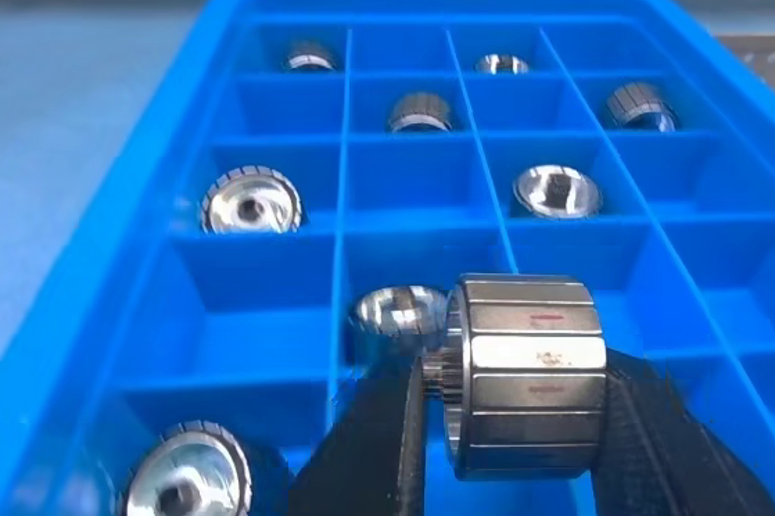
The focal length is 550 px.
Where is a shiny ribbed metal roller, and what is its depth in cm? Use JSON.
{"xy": [516, 373], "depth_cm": 8.0}
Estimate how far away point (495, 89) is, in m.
0.256
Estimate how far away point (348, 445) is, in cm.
6.7
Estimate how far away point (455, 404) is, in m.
0.092
